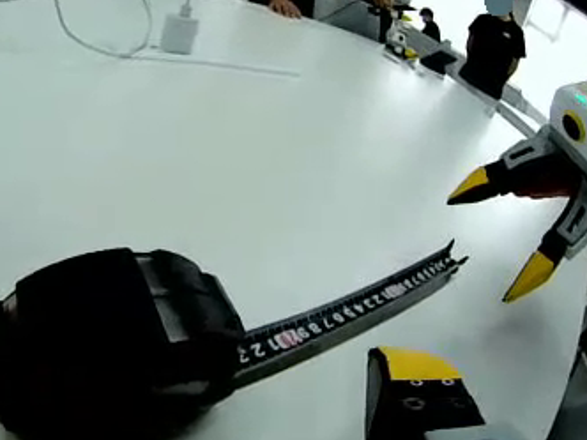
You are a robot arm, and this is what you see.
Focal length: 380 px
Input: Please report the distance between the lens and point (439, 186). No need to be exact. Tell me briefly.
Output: Close to 49 centimetres.
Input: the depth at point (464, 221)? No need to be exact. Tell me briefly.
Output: Depth: 44 centimetres.
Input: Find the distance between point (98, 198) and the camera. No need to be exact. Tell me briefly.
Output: Estimated at 22 centimetres.
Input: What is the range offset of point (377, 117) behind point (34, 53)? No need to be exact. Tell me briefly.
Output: Roughly 28 centimetres.
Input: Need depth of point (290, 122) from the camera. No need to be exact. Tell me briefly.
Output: Somewhere near 43 centimetres.
